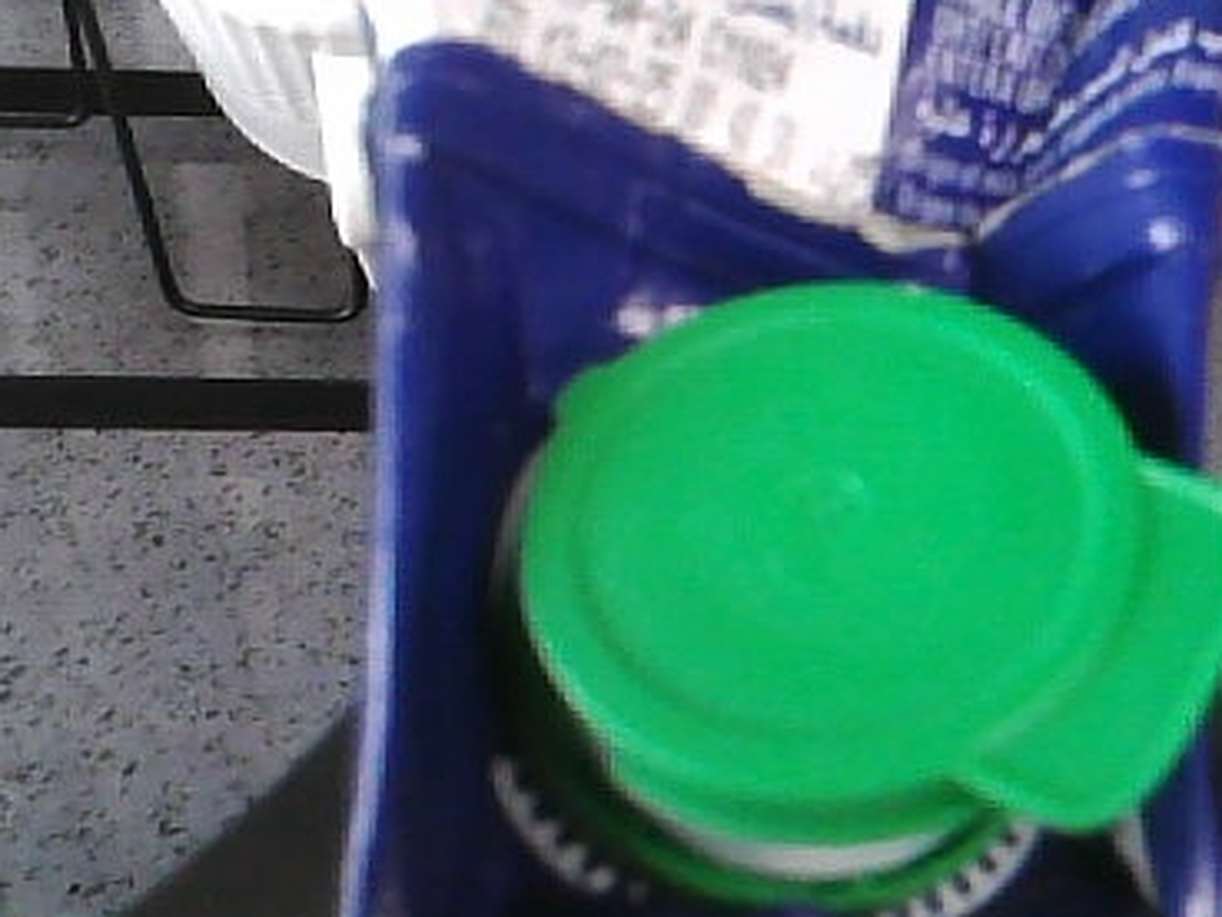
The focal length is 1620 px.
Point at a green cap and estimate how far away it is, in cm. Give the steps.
Pixel: (861, 579)
Endpoints: (891, 287), (891, 838)
Size in the image = 838 - 287 = 551 px
Actual size ≈ 2.6 cm
Depth = focal length * actual size / size in the image = 1620 * 2.6 / 551 = 7.6 cm
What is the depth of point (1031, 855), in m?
0.081
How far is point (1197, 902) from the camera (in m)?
0.078
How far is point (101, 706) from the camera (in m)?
0.307
